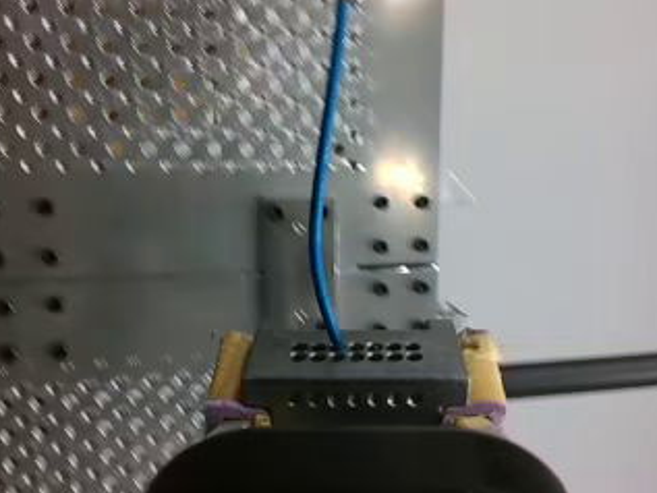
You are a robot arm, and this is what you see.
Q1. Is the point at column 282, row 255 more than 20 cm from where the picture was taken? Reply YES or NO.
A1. YES

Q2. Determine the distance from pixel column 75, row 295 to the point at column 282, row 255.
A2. ~13.2 cm

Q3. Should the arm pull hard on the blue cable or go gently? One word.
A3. Gently

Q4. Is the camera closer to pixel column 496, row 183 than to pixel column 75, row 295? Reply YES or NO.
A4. NO

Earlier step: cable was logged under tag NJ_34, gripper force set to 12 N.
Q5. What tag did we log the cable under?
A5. Tag NJ_34

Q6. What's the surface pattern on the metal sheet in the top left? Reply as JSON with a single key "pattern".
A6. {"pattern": "rows of small holes with raised, shiny texture"}

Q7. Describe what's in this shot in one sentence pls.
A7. A gripper camera view shows a blue cable running down to a grey block with rows of holes, in front of perforated metal panels and a plain pale surface on the right.

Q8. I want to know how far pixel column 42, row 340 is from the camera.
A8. Approximately 40.0 cm.

